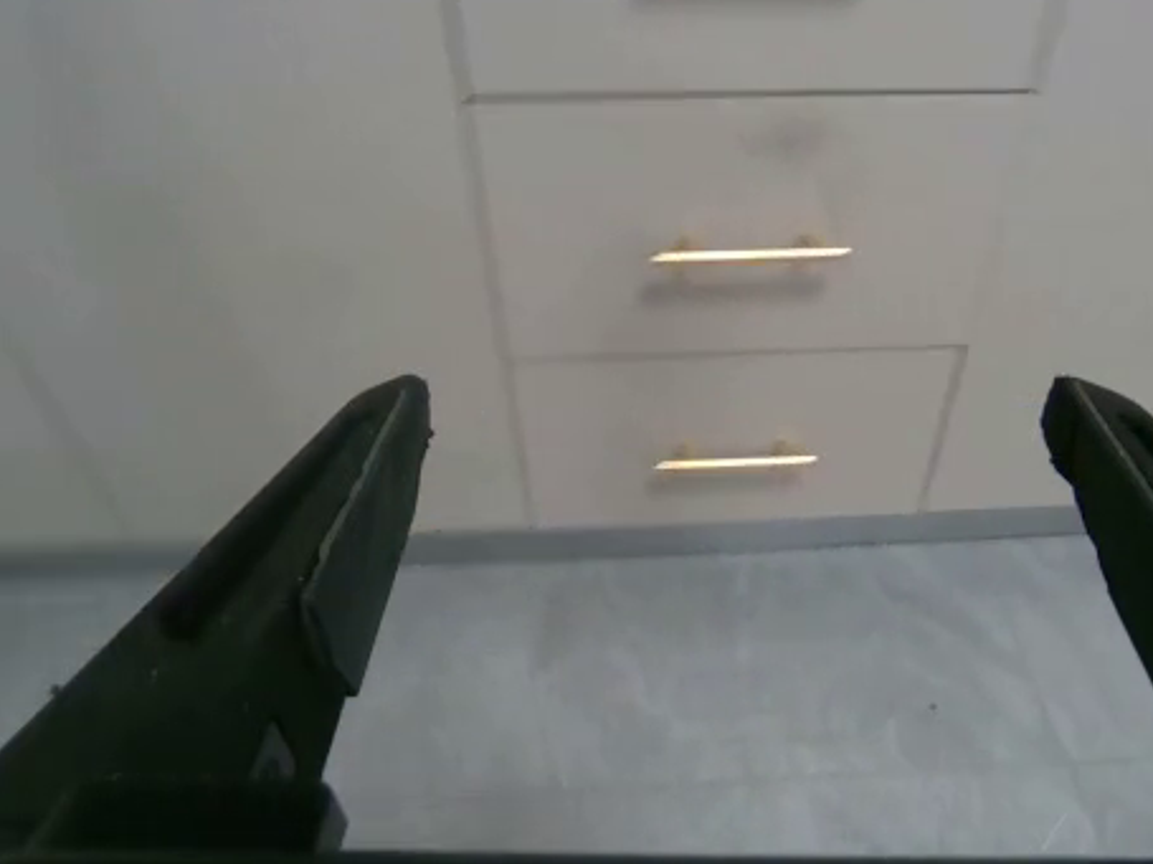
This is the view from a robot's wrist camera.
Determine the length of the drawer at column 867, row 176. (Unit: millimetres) It's 362 mm long.
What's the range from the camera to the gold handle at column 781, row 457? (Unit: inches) The depth is 28.1 in.
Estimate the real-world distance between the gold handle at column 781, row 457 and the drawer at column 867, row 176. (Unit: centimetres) Around 25.1 cm.
